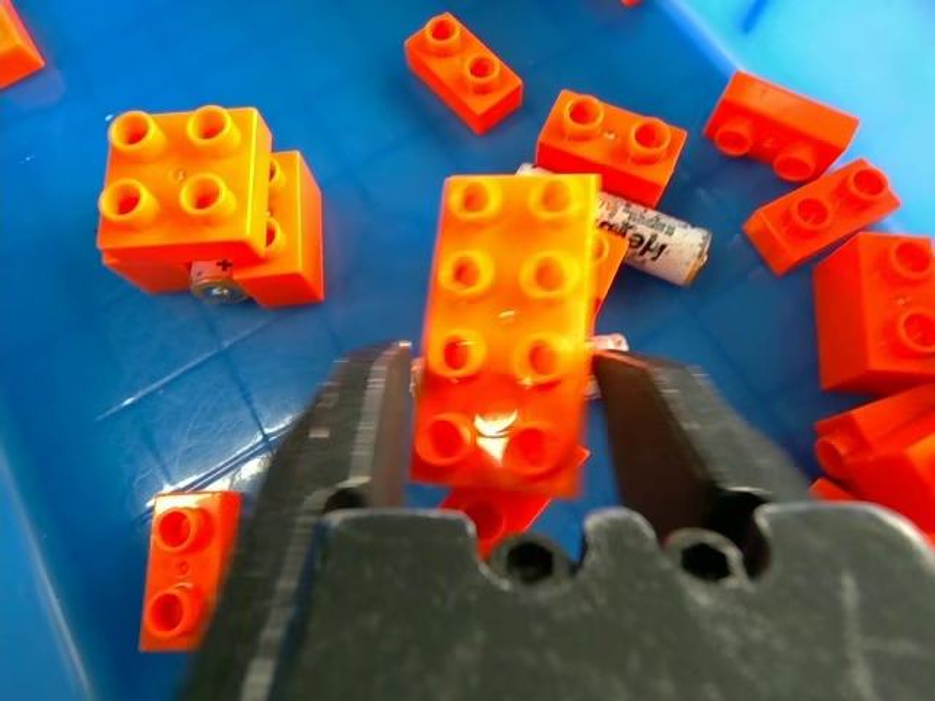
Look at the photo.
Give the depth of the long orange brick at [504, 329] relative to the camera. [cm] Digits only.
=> 11.1
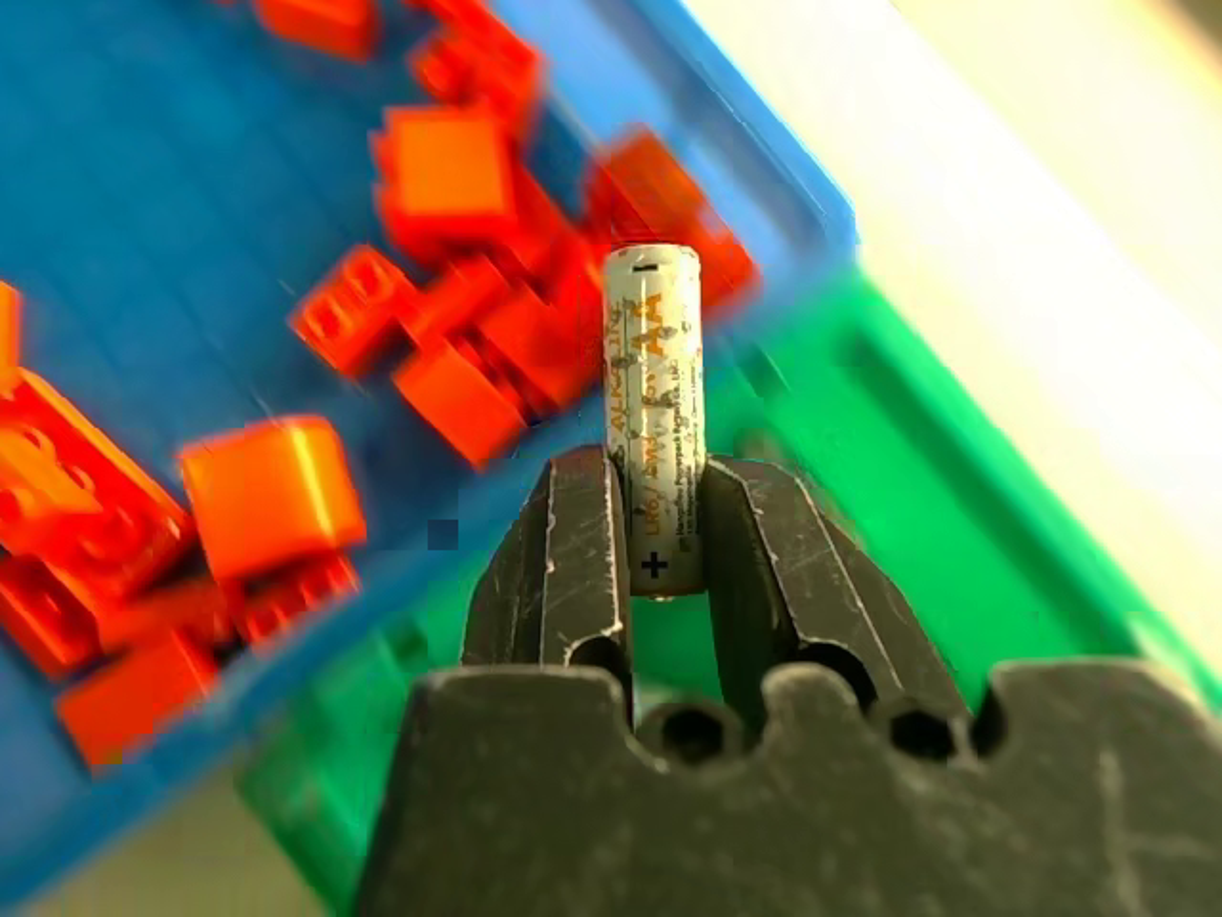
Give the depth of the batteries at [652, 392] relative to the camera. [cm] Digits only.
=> 10.4
